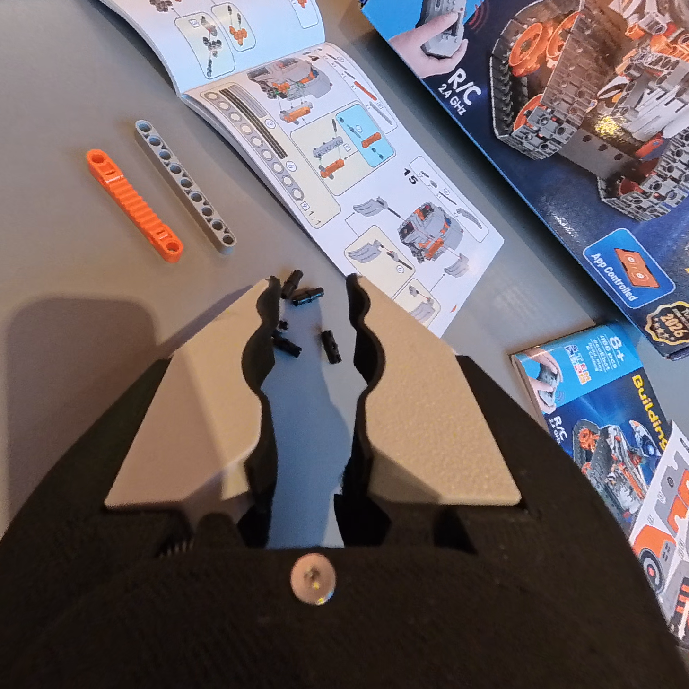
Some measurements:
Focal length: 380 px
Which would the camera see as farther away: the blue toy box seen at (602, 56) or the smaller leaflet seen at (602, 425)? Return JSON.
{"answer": "smaller leaflet"}

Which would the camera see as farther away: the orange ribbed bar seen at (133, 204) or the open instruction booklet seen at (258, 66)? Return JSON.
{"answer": "open instruction booklet"}

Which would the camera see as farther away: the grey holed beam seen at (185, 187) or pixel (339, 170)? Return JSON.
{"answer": "pixel (339, 170)"}

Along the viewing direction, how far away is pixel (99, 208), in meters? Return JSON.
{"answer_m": 0.148}

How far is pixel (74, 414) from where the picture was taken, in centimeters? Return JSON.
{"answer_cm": 12.8}

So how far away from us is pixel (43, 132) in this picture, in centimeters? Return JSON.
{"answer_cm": 14.5}

